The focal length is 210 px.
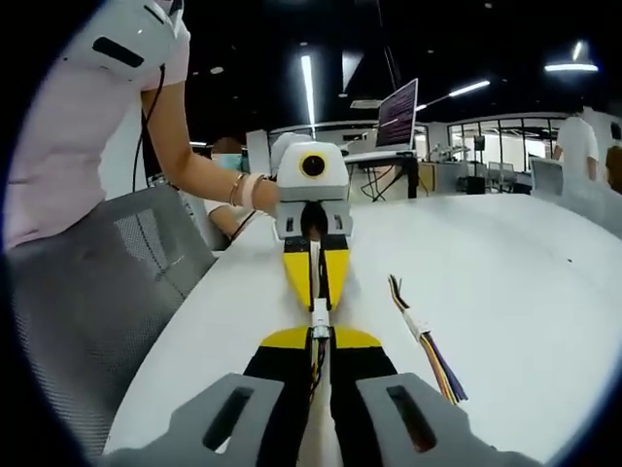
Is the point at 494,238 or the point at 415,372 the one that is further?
the point at 494,238

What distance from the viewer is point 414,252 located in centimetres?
27.5

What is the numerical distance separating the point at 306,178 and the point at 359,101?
535.6 cm

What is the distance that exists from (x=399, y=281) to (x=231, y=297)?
197 mm

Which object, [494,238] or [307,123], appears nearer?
[494,238]

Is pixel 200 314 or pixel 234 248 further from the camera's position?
pixel 234 248

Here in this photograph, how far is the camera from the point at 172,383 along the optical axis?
102mm

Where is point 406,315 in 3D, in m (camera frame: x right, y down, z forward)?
(0.078, 0.069, 0.157)

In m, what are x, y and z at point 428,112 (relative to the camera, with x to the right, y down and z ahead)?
(3.207, -3.593, 4.506)

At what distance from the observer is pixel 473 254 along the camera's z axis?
23.5 centimetres

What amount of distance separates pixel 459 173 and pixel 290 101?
4.40 meters

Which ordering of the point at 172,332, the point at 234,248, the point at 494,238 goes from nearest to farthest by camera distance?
the point at 172,332 → the point at 494,238 → the point at 234,248

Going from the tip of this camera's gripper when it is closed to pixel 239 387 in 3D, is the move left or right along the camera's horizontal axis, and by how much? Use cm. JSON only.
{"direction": "left", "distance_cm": 3.7}

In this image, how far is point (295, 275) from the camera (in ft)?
0.51

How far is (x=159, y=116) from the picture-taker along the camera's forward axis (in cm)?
21.9

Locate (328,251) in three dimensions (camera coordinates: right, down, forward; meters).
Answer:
(0.010, 0.012, 0.169)

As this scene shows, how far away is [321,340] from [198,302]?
0.18m

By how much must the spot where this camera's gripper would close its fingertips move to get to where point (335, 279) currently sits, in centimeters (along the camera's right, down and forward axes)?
(0.2, -2.4, 2.0)

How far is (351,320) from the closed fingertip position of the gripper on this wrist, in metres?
0.05

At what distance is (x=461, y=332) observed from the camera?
0.13 metres

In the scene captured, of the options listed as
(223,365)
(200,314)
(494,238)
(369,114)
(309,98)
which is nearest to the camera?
(223,365)

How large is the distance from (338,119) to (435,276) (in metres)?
5.98

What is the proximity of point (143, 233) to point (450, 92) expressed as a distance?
539.2 cm

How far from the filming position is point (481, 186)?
10.737 feet

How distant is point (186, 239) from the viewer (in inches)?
11.25

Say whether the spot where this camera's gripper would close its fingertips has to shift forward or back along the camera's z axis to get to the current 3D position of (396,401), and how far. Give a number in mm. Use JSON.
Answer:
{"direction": "back", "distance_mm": 83}

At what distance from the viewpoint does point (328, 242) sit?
0.18 metres
